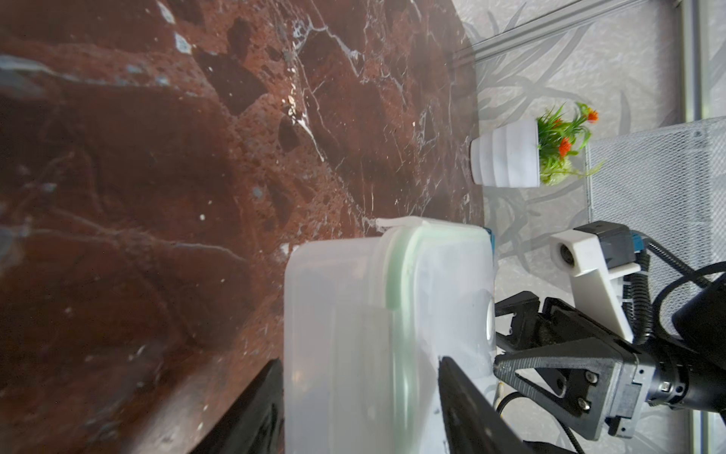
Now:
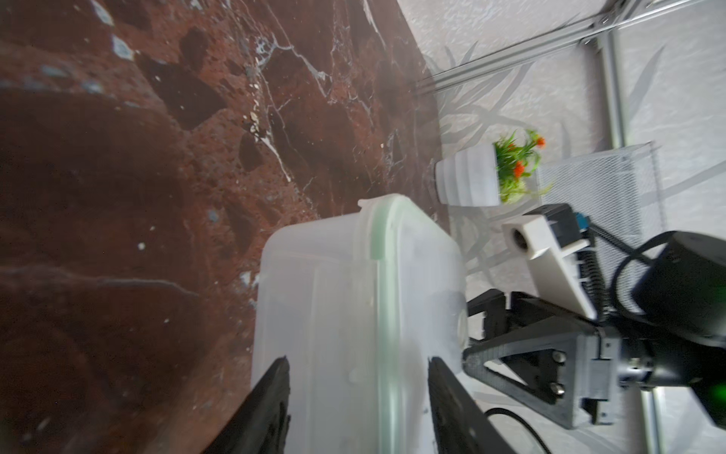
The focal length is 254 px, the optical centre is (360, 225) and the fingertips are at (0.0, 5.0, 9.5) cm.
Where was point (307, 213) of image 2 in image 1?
[338, 192]
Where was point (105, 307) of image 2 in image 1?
[178, 265]
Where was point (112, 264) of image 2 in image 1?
[181, 231]
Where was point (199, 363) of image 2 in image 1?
[248, 318]
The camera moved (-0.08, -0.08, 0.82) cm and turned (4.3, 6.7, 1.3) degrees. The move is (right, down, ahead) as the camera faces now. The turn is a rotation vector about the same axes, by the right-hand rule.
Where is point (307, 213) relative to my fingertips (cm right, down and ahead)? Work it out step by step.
Match in image 1: (338, 192)
Lens distortion: small
Corrected for the turn = (338, 192) rotated by (-4.3, -6.7, -1.3) degrees = (307, 212)
Shift in y = 212 - 213 = -1 px, too small to triangulate
Depth by eye ≈ 16.3 cm
Right of the camera = (x - centre x) · depth / focal length = (307 - 360) · 16.3 / 254 = -3.4 cm
Down from the camera = (y - centre y) · depth / focal length = (213 - 225) · 16.3 / 254 = -0.8 cm
Offset = (right, down, depth) - fingertips = (-3.4, -0.8, 16.3) - (0.0, 5.0, 9.5) = (-3.4, -5.8, 6.8) cm
Between the fingers? no
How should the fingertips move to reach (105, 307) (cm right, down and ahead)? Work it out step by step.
Match in image 1: (178, 265)
Lens distortion: small
Corrected for the turn = (178, 265) rotated by (-4.3, -6.7, -1.3) degrees = (126, 295)
Shift in x = 126 - 105 = 21 px
Pixels from centre = 126 - 360 = -234 px
Depth = (focal length · move right - pixels from centre · move ahead) / shift = (254 · (-0.08) - (-234) · 0.82) / 21 = (-20.32 - (-191.88)) / 21 = 171.56 / 21 = 8.2 cm
Right of the camera ≈ -8.3 cm
Down from the camera ≈ 2.5 cm
Offset = (right, down, depth) - fingertips = (-8.3, 2.5, 8.2) - (0.0, 5.0, 9.5) = (-8.3, -2.5, -1.3) cm
Between the fingers? no
